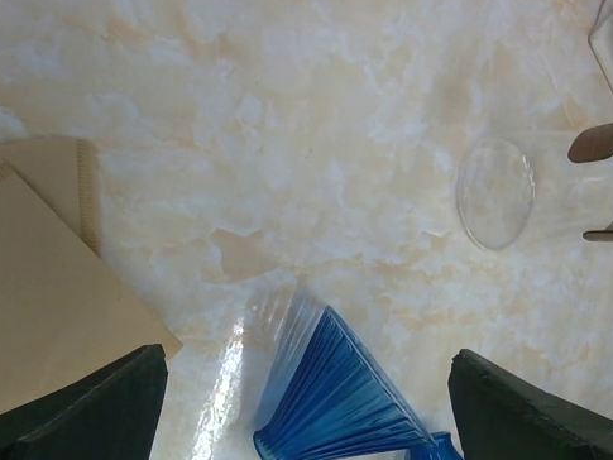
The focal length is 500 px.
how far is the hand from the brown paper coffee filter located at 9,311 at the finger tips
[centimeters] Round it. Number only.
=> 15
